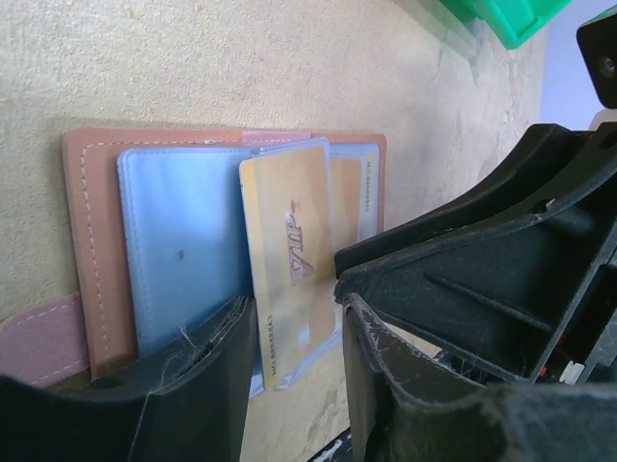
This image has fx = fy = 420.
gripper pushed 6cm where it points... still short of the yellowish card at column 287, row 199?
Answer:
Nope.
